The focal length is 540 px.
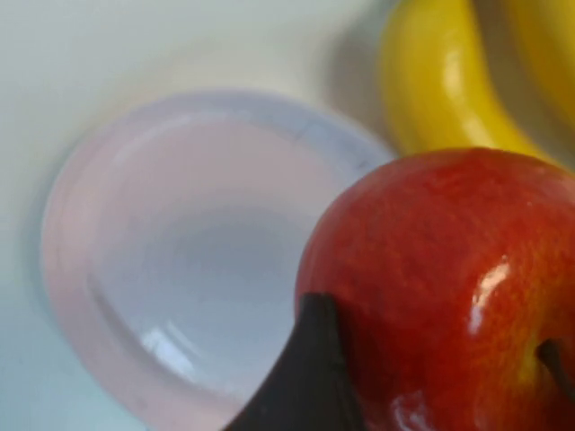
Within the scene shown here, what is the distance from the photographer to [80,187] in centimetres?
24.6

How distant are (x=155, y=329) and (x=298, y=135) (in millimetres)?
127

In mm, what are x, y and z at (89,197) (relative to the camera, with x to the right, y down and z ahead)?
(-89, -12, 250)

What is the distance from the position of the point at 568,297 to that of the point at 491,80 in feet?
0.436

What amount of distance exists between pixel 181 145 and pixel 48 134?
6.9 centimetres

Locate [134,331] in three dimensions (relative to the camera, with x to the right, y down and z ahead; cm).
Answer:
(-7.7, 5.6, 28.0)

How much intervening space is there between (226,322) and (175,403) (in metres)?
0.056

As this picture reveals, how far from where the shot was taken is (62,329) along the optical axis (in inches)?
10.47

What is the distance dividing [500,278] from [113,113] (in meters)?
0.199

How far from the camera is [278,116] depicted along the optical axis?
22.2 centimetres

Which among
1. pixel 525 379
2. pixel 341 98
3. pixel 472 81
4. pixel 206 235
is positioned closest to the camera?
pixel 525 379

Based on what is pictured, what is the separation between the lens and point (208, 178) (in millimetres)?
243

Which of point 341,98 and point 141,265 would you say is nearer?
point 341,98

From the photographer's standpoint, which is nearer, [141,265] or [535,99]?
[535,99]

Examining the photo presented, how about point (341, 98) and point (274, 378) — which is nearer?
point (274, 378)

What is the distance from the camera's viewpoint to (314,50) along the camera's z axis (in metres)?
0.217

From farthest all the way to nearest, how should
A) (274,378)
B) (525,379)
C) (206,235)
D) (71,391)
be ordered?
(71,391) → (206,235) → (525,379) → (274,378)

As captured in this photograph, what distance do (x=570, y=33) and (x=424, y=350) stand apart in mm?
146

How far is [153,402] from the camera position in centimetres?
28.2

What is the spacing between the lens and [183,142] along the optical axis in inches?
9.39

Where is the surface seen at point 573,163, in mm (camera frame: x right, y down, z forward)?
(112, -23, 212)

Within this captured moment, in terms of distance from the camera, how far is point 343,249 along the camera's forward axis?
4.32 inches

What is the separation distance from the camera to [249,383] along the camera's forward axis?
0.905ft
